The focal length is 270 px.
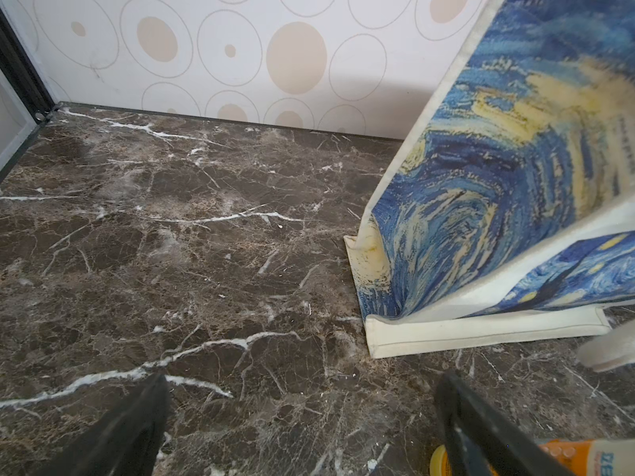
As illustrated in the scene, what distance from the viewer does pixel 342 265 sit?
35.9 cm

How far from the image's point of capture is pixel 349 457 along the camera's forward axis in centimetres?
24.4

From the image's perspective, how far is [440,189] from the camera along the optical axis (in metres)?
0.224

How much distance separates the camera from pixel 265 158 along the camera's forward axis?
446mm

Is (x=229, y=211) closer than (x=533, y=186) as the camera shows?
No

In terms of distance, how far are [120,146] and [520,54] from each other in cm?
48.1

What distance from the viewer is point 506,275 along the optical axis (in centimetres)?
15.5

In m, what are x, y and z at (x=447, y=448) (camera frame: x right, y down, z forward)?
(0.043, 0.065, 0.091)

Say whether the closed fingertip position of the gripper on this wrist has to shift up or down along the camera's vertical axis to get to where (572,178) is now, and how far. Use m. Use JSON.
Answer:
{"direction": "up", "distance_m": 0.077}

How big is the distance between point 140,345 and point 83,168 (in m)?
0.265

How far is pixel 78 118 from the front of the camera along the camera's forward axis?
1.335 feet

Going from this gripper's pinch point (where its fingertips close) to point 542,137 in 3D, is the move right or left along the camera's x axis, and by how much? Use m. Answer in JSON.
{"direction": "right", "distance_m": 0.132}

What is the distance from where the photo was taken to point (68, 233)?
299 millimetres

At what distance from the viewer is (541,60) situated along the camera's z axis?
0.152 meters

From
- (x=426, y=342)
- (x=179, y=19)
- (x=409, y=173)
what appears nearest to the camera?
(x=409, y=173)

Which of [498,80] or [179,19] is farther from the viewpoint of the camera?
[179,19]

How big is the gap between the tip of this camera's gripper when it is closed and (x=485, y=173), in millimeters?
180

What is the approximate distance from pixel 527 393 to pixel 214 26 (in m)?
0.625

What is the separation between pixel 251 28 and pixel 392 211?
36.3 cm

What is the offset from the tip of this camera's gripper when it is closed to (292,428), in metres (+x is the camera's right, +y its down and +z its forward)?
(-0.018, 0.115, 0.151)

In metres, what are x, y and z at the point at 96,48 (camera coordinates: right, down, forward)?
(-0.351, -0.282, 0.399)

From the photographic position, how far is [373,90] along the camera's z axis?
519 millimetres

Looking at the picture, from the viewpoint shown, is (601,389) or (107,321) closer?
(107,321)

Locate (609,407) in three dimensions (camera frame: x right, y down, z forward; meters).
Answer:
(0.338, 0.184, 0.330)

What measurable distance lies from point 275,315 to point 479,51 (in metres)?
0.276

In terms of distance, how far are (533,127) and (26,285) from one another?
0.453 m

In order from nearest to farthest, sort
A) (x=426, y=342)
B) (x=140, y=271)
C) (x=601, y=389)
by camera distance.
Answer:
(x=140, y=271), (x=426, y=342), (x=601, y=389)
